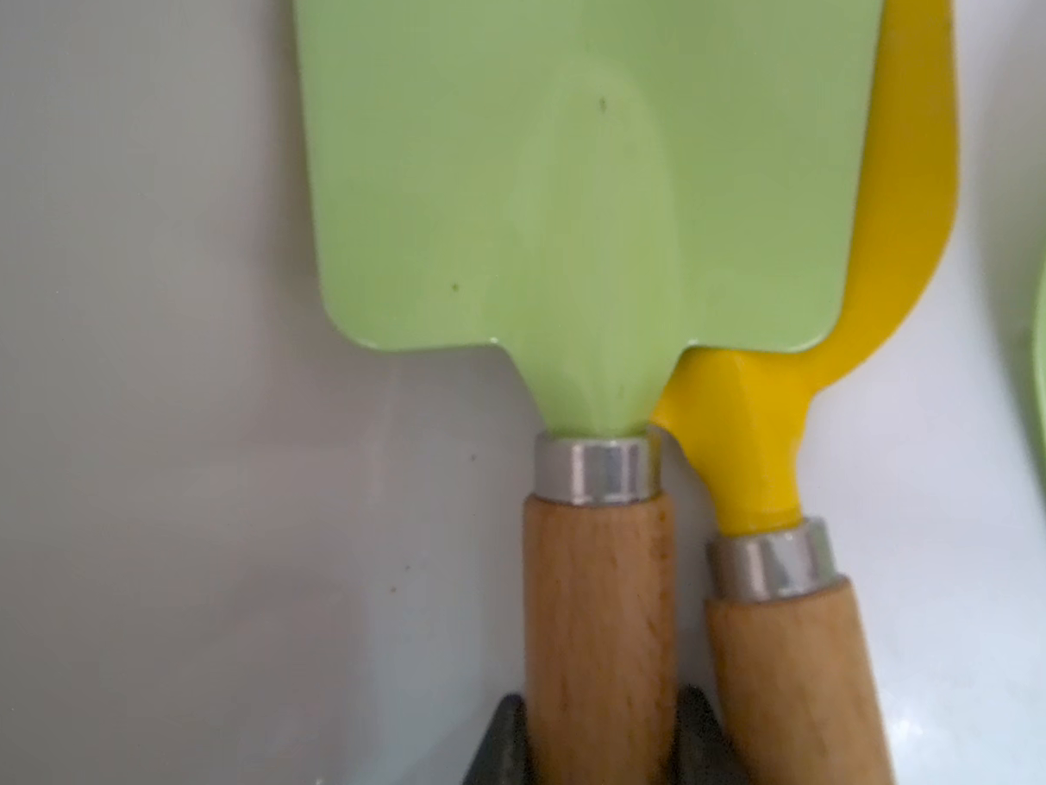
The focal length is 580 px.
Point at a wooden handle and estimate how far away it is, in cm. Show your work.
Location: (792, 661)
Edge pixels: (743, 762), (883, 733)
Size in pixels = sqrt((883 - 743)^2 + (762 - 733)^2) = 143 px
Physical size ≈ 1.9 cm
Depth = focal length * physical size / size in pixels = 580 * 1.9 / 143 = 7.7 cm
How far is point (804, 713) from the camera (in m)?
0.074
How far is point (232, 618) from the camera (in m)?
0.090
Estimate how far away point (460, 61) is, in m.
0.072
